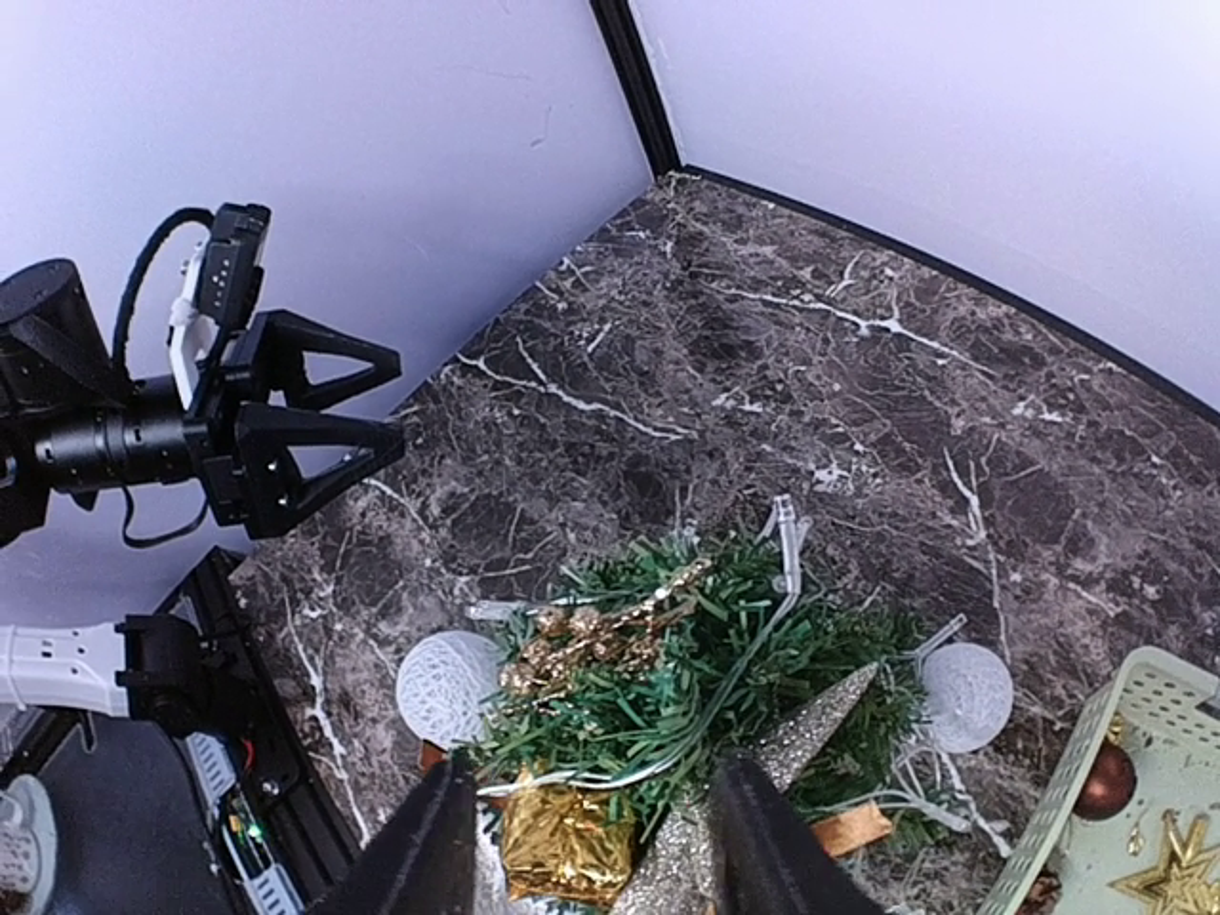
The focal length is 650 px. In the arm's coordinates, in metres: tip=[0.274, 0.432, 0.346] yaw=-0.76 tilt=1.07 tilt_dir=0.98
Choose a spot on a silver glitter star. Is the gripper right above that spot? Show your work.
Silver glitter star: at (675, 877)
Going straight down, the gripper lands at: (672, 811)
Gap right in the image ~ -0.002 m
Gap up in the image ~ -0.017 m
Image right, in the arm's axes = (cos(yaw), sin(yaw)) = (cos(-0.76), sin(-0.76)) = (0.725, -0.689)
Image up, in the arm's axes = (-sin(yaw), cos(yaw)) = (0.689, 0.725)
Move = gap right * image right + gap up * image up = -0.002 * (0.725, -0.689) + (-0.017) * (0.689, 0.725) = (-0.013, -0.011) m
Goal = tip + move = (0.274, 0.432) + (-0.013, -0.011) = (0.261, 0.421) m
Length of the move = sqrt((-0.013)**2 + (-0.011)**2) = 0.017 m
Lined up (within 0.02 m)? 0.017 < 0.02, so yes
